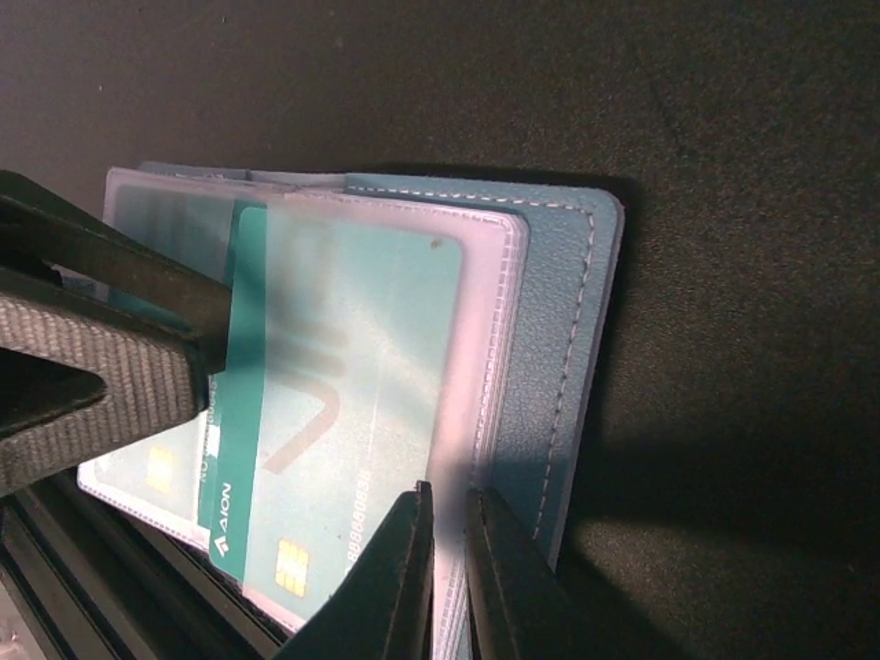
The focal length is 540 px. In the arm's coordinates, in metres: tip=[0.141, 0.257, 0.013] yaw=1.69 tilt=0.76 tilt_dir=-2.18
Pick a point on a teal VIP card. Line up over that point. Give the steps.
Teal VIP card: at (332, 384)
Going straight down, the gripper lands at: (454, 517)
Error right in the picture ≈ -0.026 m
Error up in the picture ≈ 0.023 m
Picture right, in the arm's axes = (cos(yaw), sin(yaw)) = (cos(1.69), sin(1.69)) = (-0.119, 0.993)
Picture up, in the arm's axes = (-sin(yaw), cos(yaw)) = (-0.993, -0.119)
Move = error right * picture right + error up * picture up = -0.026 * (-0.119, 0.993) + 0.023 * (-0.993, -0.119) = (-0.020, -0.029) m
New position = tip + move = (0.141, 0.257) + (-0.020, -0.029) = (0.121, 0.228) m
Distance to move = sqrt((-0.020)^2 + (-0.029)^2) = 0.035 m
Lined up before moving (within 0.02 m)? 0.035 >= 0.02, so no
